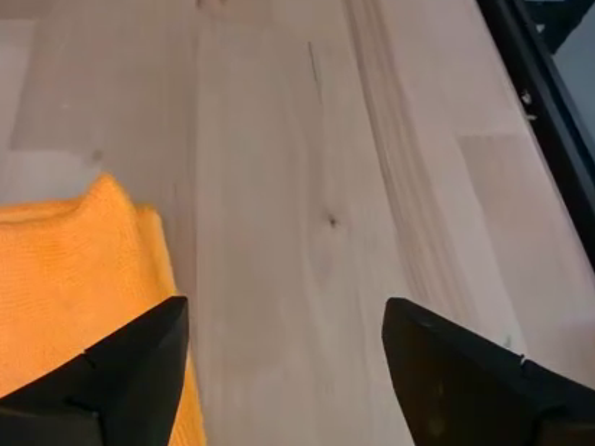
### Camera distance of the spot at pixel (x=332, y=325)? No need to be exact.
~204 mm

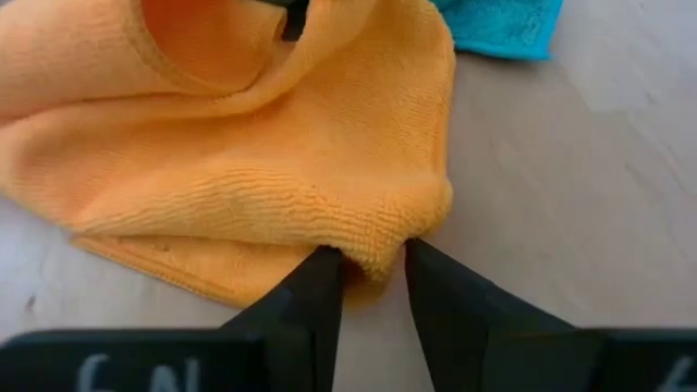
### Camera distance of the spot at pixel (x=92, y=88)? No need to be exact.
~116 mm

